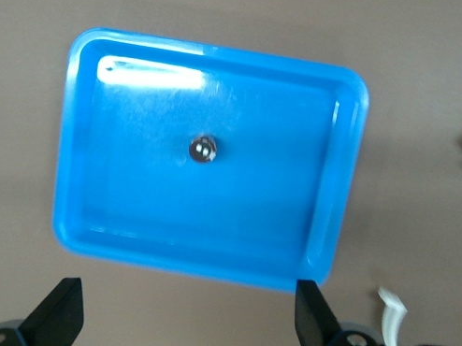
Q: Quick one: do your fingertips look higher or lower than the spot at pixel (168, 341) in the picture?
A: higher
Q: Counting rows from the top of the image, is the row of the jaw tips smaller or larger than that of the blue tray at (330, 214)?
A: larger
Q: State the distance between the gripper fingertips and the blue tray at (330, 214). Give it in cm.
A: 29.5
